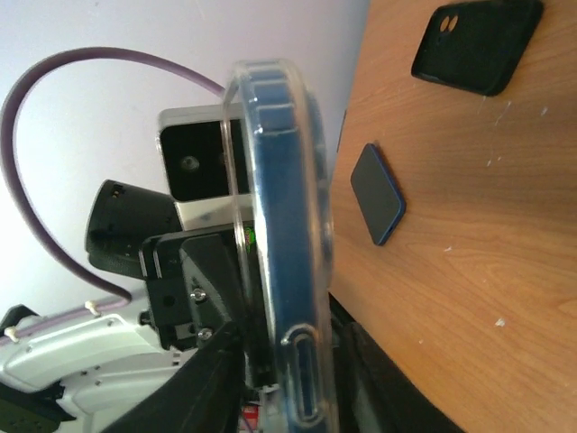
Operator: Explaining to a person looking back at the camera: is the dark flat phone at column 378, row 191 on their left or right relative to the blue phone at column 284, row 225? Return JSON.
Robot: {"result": "left"}
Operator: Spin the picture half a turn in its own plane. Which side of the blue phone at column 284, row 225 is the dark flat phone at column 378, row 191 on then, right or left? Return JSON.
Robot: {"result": "left"}
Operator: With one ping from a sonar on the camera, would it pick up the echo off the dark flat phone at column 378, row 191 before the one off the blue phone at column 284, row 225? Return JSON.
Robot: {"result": "no"}
